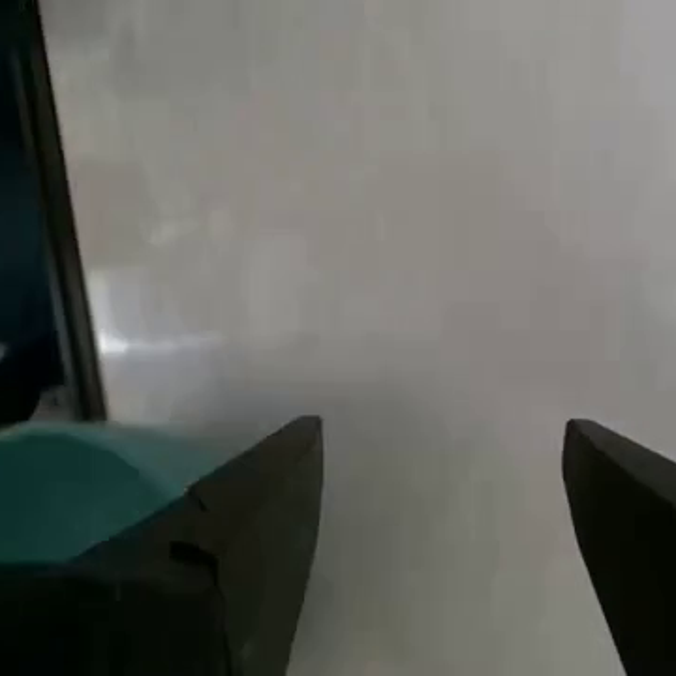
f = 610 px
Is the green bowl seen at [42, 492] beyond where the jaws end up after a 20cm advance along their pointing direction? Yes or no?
no
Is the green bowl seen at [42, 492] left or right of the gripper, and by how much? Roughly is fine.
Just about 16cm to the left.
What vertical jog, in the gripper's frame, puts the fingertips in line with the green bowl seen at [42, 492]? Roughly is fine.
You'd move 10cm down.
